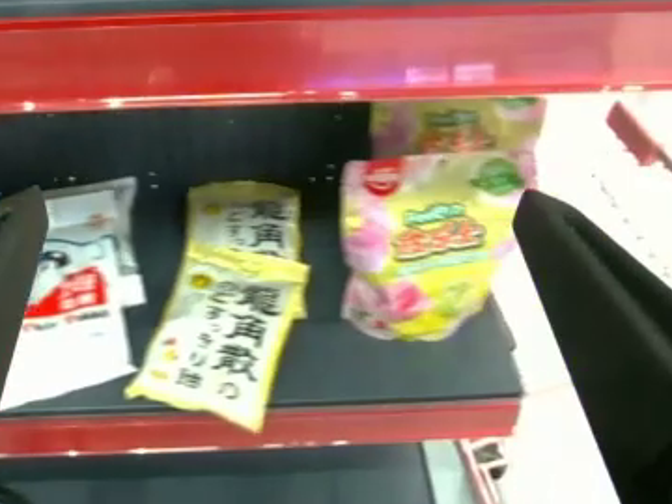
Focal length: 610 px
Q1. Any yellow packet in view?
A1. Yes

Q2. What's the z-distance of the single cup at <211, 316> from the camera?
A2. There isn't a single cup in this view.

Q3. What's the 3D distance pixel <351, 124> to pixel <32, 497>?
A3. 700 mm

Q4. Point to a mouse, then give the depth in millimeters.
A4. I'd need a view that shows the mouse, and this one doesn't.

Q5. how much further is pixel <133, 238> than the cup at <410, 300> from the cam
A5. I don't see any cup in this image.

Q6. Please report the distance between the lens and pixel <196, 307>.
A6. 609 mm

